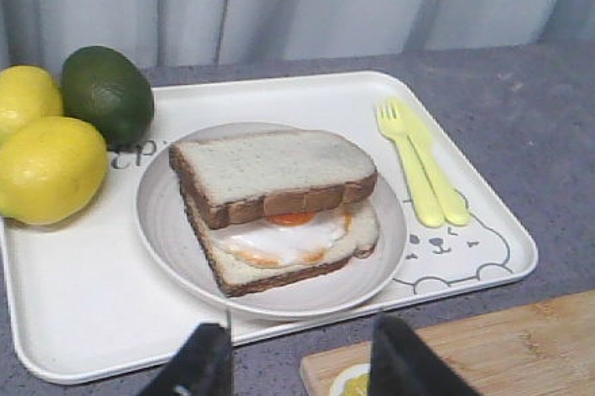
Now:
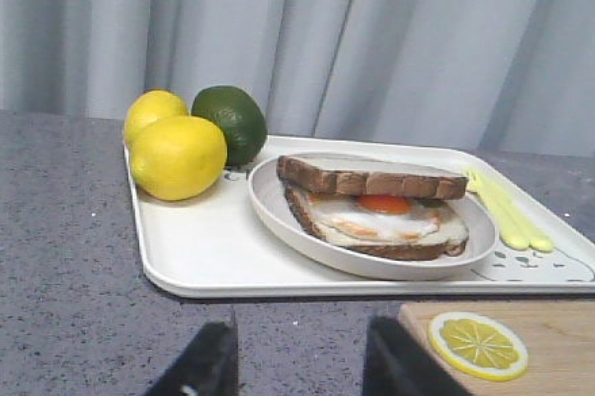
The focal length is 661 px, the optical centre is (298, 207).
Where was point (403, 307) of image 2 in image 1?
[304, 361]
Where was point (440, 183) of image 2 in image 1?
[346, 189]
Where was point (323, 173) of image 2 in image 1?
[213, 208]
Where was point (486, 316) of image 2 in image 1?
hidden
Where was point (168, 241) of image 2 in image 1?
[48, 290]
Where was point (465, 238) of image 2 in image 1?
[376, 238]
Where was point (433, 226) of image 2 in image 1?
[341, 230]
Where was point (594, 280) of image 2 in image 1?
[507, 261]
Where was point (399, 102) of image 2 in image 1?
[316, 3]
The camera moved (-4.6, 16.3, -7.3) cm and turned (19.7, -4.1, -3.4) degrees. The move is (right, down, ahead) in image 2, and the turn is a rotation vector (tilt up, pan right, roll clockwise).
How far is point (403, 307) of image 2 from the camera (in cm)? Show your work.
Match in image 1: (304, 361)
Lens distortion: small
Corrected for the turn = (304, 361) rotated by (-19.7, 4.1, 3.4) degrees = (338, 636)
Shift in y = 636 - 307 = 329 px
Pixels from centre = 636 - 207 = 429 px
Depth = (focal length · move down - pixels from centre · move ahead) / shift = (661 · 16.3 - 429 · (-7.3)) / 329 = (10774.3 - (-3131.7)) / 329 = 13906 / 329 = 42.3 cm
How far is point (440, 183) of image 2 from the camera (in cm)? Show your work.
Match in image 1: (346, 189)
Lens distortion: small
Corrected for the turn = (346, 189) rotated by (-19.7, 4.1, 3.4) degrees = (392, 429)
Shift in y = 429 - 183 = 246 px
Pixels from centre = 429 - 207 = 222 px
Depth = (focal length · move down - pixels from centre · move ahead) / shift = (661 · 16.3 - 222 · (-7.3)) / 246 = (10774.3 - (-1620.6)) / 246 = 12394.9 / 246 = 50.4 cm
